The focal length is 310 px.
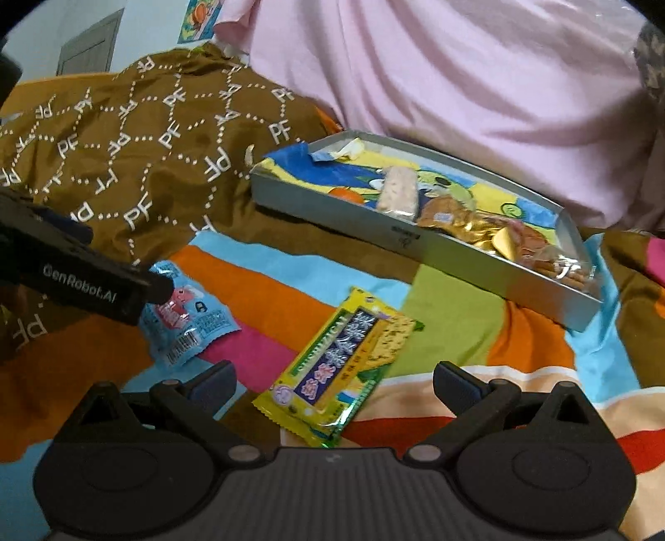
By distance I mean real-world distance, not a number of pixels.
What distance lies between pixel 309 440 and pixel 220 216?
237 millimetres

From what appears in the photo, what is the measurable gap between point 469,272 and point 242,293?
0.580 ft

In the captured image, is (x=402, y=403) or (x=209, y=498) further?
(x=402, y=403)

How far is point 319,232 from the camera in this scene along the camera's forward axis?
0.282 meters

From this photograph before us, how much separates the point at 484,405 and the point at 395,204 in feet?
0.719

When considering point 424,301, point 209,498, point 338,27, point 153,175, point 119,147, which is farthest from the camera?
point 338,27

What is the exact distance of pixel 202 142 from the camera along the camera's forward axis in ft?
0.922

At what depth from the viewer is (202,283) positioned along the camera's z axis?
0.744ft

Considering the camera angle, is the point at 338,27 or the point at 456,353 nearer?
the point at 456,353

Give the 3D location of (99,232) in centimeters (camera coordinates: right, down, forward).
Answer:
(-21.3, -5.0, 21.4)

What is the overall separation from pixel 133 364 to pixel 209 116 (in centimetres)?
28.3

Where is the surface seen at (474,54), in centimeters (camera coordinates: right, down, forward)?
(21.9, -37.0, 34.5)

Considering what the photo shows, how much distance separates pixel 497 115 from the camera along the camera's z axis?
365 mm

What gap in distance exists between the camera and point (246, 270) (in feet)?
0.782

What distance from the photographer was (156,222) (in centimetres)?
25.2

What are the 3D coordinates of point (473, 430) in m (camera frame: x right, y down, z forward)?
(0.033, 0.034, 0.063)

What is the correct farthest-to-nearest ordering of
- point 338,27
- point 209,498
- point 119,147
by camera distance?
1. point 338,27
2. point 119,147
3. point 209,498

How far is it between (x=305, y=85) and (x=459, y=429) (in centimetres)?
55.3

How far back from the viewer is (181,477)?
4.4cm

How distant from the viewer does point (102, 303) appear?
97 mm

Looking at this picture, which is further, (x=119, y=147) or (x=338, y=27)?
(x=338, y=27)

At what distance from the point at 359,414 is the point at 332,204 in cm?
17.1

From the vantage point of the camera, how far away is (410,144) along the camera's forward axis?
423 mm
